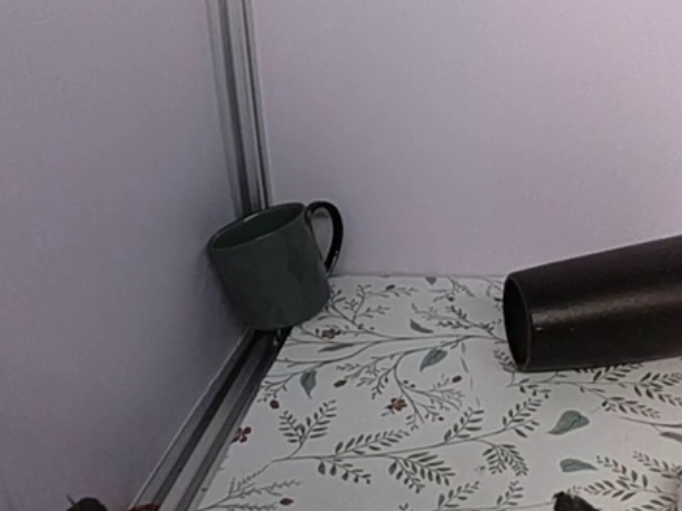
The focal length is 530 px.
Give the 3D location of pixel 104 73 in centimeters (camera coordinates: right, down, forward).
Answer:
(-14.8, -11.5, 29.9)

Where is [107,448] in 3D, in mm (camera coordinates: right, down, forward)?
(-149, 124, 303)

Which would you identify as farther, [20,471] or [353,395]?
[353,395]

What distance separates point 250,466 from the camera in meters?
0.30

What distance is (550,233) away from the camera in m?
0.48

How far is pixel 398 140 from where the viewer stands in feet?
1.56

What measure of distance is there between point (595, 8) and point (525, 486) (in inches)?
15.08

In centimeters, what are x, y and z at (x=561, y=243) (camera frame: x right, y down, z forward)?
(21.3, -1.3, 48.2)

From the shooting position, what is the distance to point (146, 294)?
1.170 feet

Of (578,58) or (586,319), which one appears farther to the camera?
(578,58)

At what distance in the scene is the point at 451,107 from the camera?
45.4 cm

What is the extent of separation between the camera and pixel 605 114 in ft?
1.39

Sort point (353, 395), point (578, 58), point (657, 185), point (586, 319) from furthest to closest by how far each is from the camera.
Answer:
1. point (657, 185)
2. point (578, 58)
3. point (353, 395)
4. point (586, 319)

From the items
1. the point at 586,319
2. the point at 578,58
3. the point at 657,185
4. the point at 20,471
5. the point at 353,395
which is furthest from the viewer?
the point at 657,185

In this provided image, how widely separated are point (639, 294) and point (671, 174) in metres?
0.18

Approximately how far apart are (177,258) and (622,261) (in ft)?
1.10

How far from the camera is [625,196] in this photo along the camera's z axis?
0.45m

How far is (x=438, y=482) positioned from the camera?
0.924 feet

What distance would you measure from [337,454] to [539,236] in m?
0.29

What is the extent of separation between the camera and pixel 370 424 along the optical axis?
334mm

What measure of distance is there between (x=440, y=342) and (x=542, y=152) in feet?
0.65

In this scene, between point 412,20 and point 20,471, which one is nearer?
point 20,471

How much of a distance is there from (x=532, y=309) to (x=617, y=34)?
264 mm
